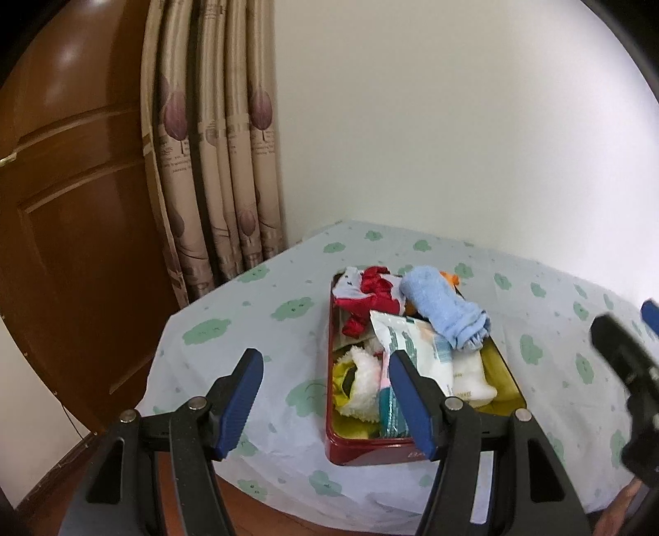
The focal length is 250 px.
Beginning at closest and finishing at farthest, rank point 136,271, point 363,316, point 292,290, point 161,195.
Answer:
point 363,316
point 292,290
point 161,195
point 136,271

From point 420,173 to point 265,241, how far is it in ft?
1.812

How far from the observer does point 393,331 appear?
225 mm

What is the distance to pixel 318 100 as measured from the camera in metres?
0.609

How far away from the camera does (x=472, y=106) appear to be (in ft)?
1.387

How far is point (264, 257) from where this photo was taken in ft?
2.901

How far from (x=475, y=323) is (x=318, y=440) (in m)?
0.187

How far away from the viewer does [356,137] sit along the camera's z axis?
61.8 cm

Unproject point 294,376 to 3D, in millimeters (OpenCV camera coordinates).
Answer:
(-31, 98, 255)

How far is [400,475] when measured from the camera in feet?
0.527

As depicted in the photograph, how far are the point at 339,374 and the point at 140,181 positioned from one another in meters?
0.757

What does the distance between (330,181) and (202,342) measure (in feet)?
2.000

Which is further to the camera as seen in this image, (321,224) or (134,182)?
(321,224)

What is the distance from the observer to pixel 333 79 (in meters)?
0.552

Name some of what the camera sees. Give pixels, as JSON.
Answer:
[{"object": "brown wooden door", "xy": [69, 198]}]

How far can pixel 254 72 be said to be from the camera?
1.853 ft

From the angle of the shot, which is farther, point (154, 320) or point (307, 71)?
point (154, 320)

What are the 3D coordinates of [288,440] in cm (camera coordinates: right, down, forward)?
(-3.4, 14.7, 20.5)
